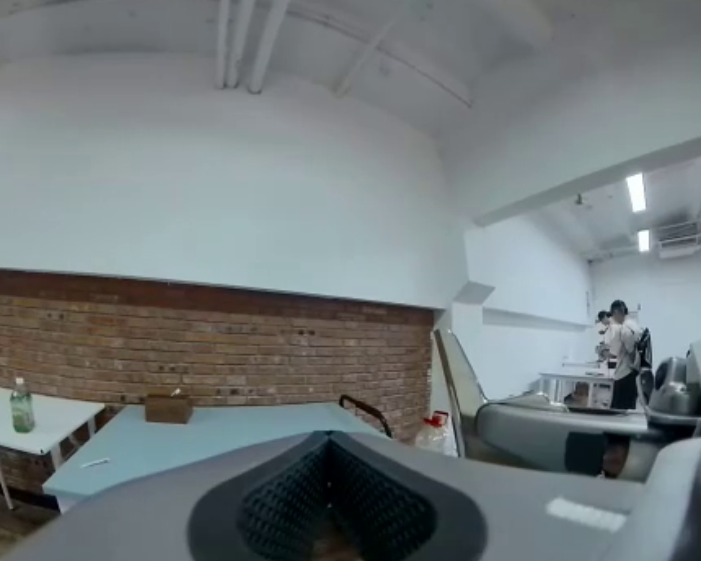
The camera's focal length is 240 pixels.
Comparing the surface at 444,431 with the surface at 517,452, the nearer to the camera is the surface at 517,452.
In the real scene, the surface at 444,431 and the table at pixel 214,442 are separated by 4 feet, point to point.
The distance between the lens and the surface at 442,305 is 6 feet.
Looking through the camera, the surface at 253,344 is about 4 feet away.
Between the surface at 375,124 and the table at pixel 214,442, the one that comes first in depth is the table at pixel 214,442.
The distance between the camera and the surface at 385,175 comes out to 6 feet.
